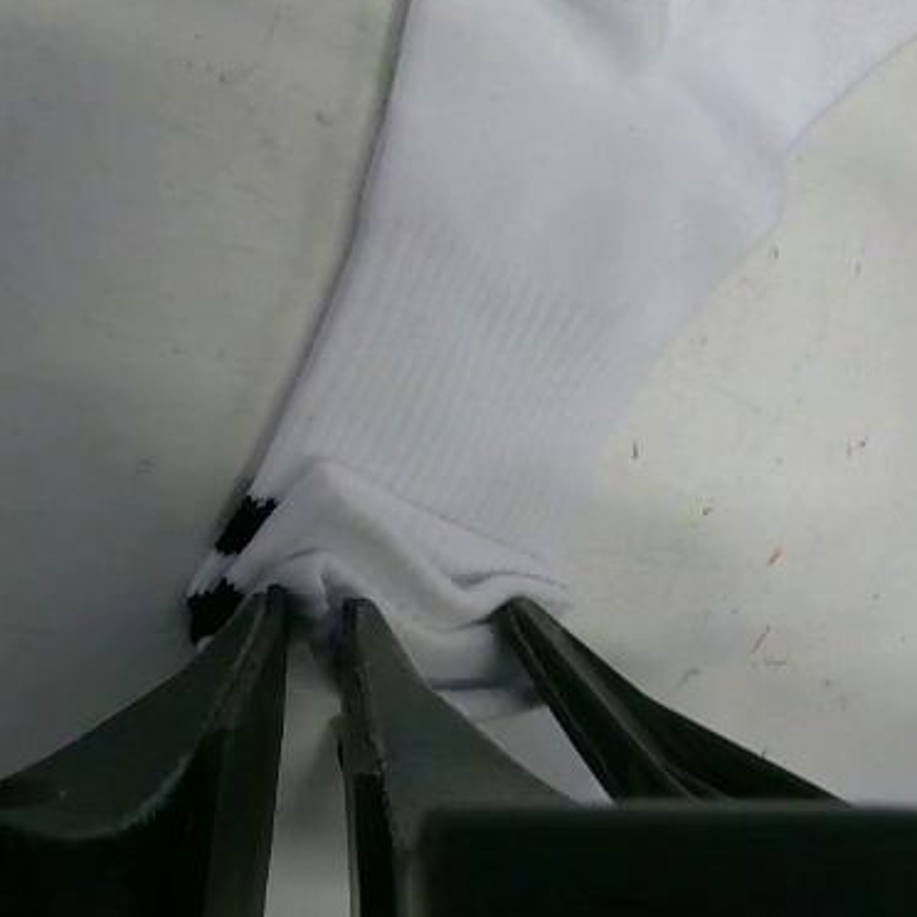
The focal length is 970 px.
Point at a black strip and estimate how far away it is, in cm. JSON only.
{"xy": [250, 513], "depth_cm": 15.4}
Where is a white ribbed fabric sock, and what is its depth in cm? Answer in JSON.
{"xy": [617, 65], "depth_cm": 16.3}
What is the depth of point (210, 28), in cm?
12.4
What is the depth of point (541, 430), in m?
0.185
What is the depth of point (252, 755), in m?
0.112
